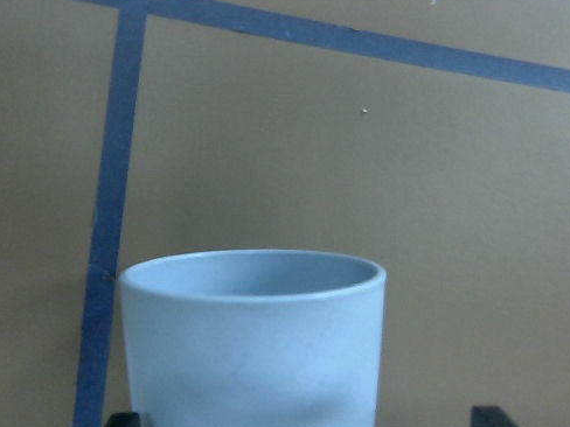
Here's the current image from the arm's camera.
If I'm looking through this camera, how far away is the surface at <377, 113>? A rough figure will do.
Approximately 22 cm.
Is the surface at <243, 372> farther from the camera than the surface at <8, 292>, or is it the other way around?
The surface at <8, 292>.
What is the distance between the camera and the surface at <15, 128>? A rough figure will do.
Approximately 18 cm.
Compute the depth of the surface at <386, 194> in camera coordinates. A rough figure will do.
Approximately 22 cm.
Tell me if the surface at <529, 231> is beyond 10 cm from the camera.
Yep.
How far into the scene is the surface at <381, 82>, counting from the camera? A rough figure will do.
Approximately 22 cm.
